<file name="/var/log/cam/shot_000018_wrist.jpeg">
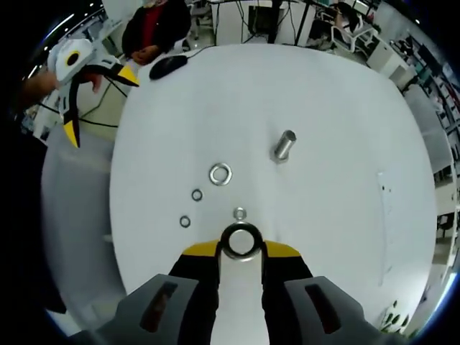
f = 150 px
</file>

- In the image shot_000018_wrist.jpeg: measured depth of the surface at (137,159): 9.8 inches
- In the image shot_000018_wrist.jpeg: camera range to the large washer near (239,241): 8.4 inches
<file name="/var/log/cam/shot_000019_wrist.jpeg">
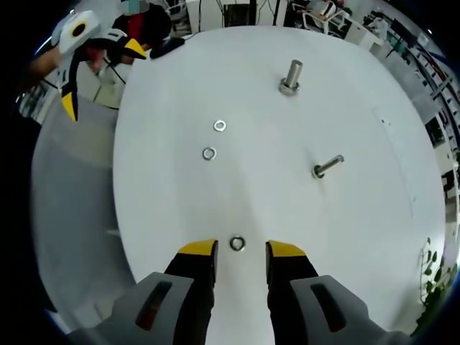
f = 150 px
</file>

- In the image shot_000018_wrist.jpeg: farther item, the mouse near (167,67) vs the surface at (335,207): the mouse near (167,67)
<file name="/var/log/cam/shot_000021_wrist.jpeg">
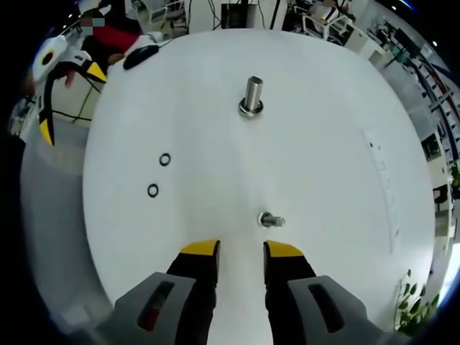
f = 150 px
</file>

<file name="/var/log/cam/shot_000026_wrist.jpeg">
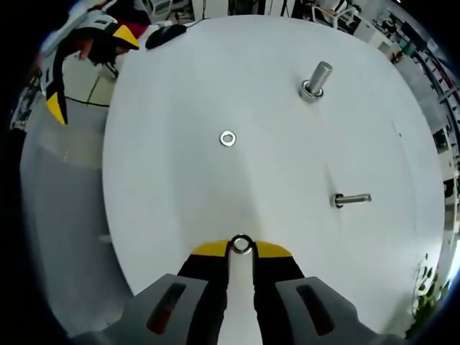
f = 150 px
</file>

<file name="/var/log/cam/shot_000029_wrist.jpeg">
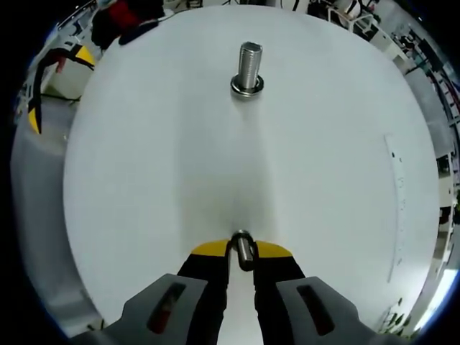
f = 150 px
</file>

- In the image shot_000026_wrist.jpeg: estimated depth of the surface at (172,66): 8.0 inches
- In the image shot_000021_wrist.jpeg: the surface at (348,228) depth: 7.2 inches
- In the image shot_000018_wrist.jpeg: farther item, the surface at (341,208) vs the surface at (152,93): the surface at (152,93)
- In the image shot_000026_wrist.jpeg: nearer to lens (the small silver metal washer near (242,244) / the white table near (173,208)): the small silver metal washer
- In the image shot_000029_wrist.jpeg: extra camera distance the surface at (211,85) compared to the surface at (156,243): 1.1 inches
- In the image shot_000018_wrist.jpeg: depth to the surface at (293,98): 10.8 inches
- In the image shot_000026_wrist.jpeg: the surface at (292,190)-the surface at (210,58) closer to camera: the surface at (292,190)
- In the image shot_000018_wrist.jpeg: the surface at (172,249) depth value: 8.3 inches
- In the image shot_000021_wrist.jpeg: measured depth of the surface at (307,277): 2.3 inches
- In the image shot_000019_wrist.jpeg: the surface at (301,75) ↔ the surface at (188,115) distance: 9.5 inches
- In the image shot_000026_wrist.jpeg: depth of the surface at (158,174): 6.5 inches
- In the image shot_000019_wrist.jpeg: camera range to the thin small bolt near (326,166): 6.4 inches
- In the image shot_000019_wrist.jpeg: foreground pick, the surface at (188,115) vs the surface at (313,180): the surface at (313,180)
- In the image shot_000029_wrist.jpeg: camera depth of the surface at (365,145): 6.2 inches
